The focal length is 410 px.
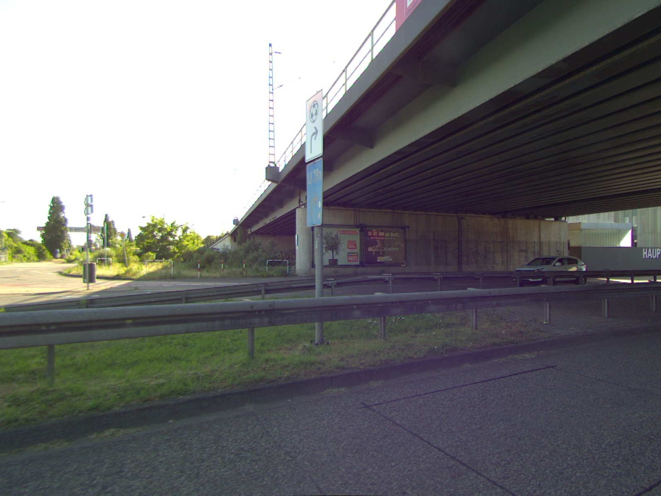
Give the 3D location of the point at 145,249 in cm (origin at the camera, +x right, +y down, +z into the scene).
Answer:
(-2297, 17, 5122)

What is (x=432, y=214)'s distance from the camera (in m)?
32.4

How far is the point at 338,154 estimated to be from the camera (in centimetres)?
587

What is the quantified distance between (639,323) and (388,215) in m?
23.1

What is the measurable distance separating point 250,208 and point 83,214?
2969 centimetres

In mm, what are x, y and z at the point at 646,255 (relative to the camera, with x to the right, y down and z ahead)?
(36049, 791, 45448)

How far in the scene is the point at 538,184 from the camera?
21.9 m

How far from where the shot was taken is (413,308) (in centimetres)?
585

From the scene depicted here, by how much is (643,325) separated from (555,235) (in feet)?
113

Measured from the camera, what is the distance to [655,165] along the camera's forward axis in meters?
16.8

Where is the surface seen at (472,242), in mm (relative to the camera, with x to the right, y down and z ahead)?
(12010, -486, 34070)

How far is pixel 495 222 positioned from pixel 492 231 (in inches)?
35.8

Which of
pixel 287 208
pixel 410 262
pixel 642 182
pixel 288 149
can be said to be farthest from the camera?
pixel 287 208

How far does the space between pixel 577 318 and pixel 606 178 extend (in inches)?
598

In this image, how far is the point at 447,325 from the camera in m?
7.34

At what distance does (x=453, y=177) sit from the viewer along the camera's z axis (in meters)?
19.9

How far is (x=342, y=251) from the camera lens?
94.7 ft

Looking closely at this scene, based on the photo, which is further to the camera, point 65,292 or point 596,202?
point 596,202

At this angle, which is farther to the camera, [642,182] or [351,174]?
[642,182]

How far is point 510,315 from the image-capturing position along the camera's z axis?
8528 millimetres

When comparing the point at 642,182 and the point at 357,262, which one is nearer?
the point at 642,182

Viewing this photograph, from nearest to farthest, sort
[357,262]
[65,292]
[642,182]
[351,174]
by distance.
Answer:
1. [65,292]
2. [351,174]
3. [642,182]
4. [357,262]

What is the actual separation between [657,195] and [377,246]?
62.0ft
